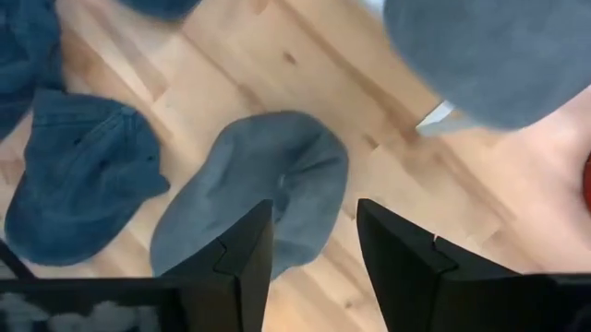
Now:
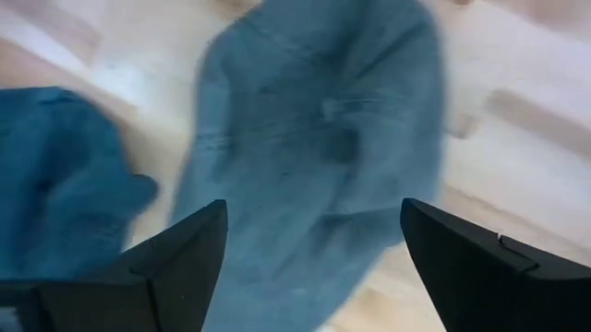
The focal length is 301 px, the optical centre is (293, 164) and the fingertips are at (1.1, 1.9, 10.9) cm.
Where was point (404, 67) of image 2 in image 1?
[321, 178]
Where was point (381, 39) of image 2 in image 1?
[317, 157]
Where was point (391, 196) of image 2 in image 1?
[296, 237]
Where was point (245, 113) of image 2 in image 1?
[237, 165]
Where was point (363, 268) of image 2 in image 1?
[275, 276]
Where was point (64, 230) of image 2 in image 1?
[107, 194]
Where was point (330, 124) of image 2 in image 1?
[278, 189]
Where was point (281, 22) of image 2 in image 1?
[271, 128]
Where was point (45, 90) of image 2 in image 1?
[126, 108]
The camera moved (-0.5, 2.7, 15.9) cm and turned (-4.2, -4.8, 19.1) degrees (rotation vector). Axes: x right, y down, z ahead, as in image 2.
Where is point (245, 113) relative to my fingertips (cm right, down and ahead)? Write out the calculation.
In image 1: (237, 165)
Lens distortion: small
Without the rotation = (237, 165) rotated by (4.2, 4.8, -19.1) degrees = (262, 157)
Shift in y = 157 - 113 = 44 px
Pixels from centre = 157 - 164 = -7 px
Depth = (focal length · move down - pixels from centre · move ahead) / shift = (301 · 2.7 - (-7) · 15.9) / 44 = (812.7 - (-111.3)) / 44 = 924 / 44 = 21.0 cm
Right of the camera = (x - centre x) · depth / focal length = (245 - 293) · 21.0 / 301 = -3.3 cm
Down from the camera = (y - centre y) · depth / focal length = (113 - 164) · 21.0 / 301 = -3.6 cm
Offset = (right, down, depth) - fingertips = (-3.3, -3.6, 21.0) - (1.1, 1.9, 10.9) = (-4.4, -5.5, 10.1) cm
Between the fingers? no
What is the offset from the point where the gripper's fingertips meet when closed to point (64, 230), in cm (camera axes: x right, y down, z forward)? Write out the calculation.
In image 1: (107, 194)
Lens distortion: small
Without the rotation = (107, 194) rotated by (4.2, 4.8, -19.1) degrees = (157, 223)
Shift in x = 157 - 64 = 93 px
Pixels from centre = 157 - 293 = -136 px
Depth = (focal length · move right - pixels from centre · move ahead) / shift = (301 · (-0.5) - (-136) · 15.9) / 93 = (-150.5 - (-2162.4)) / 93 = 2011.9 / 93 = 21.6 cm
Right of the camera ≈ -16.7 cm
Down from the camera ≈ 4.8 cm
Offset = (right, down, depth) - fingertips = (-16.7, 4.8, 21.6) - (1.1, 1.9, 10.9) = (-17.8, 2.9, 10.7) cm
Between the fingers? no
